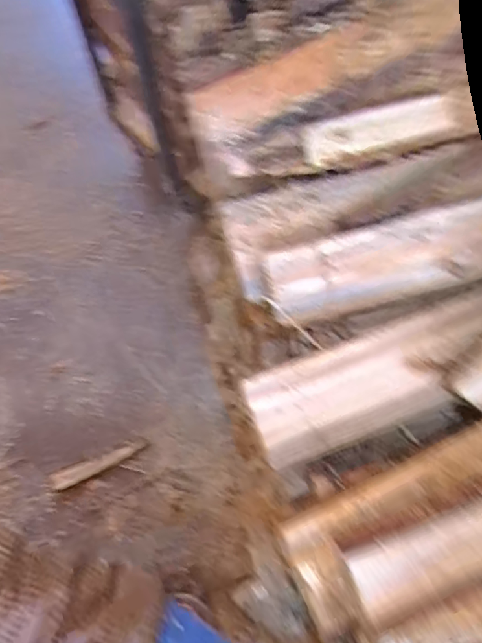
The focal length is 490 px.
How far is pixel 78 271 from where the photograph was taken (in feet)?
4.905

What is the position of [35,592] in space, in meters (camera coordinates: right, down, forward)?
(-0.116, 0.152, 0.274)

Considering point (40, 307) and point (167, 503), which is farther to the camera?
point (40, 307)

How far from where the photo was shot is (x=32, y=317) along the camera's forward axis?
1.439m

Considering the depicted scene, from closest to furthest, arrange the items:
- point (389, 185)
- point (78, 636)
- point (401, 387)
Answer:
1. point (78, 636)
2. point (401, 387)
3. point (389, 185)

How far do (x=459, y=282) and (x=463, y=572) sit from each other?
0.761 feet

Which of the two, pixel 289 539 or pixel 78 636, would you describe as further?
pixel 289 539

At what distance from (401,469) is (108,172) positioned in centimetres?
149.9

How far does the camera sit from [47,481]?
1.193 meters

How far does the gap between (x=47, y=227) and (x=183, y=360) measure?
0.663m

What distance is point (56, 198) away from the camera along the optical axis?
160.6cm

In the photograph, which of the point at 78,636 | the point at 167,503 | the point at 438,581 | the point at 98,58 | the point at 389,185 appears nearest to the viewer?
the point at 78,636

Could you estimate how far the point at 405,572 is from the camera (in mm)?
309

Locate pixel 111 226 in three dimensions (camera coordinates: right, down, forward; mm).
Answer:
(-413, -302, 1548)

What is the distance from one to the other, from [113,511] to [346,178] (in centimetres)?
100.2

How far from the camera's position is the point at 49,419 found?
4.178ft

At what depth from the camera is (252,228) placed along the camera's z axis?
16.90 inches

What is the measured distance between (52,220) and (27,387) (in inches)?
22.22

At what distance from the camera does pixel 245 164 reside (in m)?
0.410

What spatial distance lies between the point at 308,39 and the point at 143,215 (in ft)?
4.011

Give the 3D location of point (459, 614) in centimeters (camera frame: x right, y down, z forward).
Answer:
(15.0, 20.1, 33.4)

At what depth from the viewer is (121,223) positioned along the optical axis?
61.28 inches

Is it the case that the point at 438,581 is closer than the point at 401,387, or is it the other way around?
the point at 438,581
